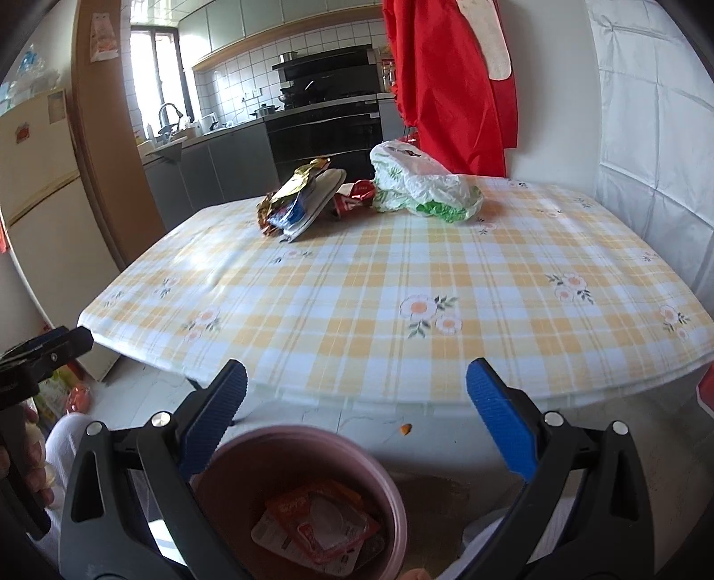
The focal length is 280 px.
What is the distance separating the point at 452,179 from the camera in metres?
0.401

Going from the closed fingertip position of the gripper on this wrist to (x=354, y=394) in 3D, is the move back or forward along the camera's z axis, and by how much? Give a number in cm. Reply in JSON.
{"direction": "forward", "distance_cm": 8.3}

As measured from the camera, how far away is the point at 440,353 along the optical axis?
233mm

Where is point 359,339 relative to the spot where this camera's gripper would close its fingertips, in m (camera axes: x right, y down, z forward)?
(0.001, 0.015, 0.132)

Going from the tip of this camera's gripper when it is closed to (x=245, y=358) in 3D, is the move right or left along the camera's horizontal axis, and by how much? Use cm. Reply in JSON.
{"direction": "left", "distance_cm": 11.6}

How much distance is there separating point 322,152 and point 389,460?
6.736ft

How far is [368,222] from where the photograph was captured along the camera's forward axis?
0.473 metres

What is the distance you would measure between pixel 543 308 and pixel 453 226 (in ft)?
0.712

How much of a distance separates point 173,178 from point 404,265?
1.682 m

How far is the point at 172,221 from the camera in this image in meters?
1.365

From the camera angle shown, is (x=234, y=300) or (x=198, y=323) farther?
(x=234, y=300)

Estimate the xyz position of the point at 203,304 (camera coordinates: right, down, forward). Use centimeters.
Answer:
(-22.1, 2.6, 34.9)

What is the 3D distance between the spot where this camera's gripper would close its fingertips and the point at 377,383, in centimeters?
10.1

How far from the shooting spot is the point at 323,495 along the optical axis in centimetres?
34.8

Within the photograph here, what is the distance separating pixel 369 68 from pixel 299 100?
676mm

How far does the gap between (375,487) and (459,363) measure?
0.190m

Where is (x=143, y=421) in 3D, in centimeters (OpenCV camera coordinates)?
(-78.9, 49.7, 68.2)

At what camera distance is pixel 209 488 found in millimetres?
241

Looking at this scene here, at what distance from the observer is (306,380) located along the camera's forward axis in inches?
9.04

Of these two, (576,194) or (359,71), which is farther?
(359,71)

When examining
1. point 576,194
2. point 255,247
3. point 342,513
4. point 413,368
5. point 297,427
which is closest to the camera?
point 413,368

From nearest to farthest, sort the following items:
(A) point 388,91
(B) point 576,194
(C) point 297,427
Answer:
1. (C) point 297,427
2. (B) point 576,194
3. (A) point 388,91

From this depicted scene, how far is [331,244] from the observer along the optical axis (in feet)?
1.398

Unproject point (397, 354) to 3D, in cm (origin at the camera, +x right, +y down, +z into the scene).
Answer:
(3.5, 6.1, 23.9)

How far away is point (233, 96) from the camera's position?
2140 mm

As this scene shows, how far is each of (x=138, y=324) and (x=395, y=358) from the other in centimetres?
39.6

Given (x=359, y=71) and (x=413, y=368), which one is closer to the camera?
(x=413, y=368)
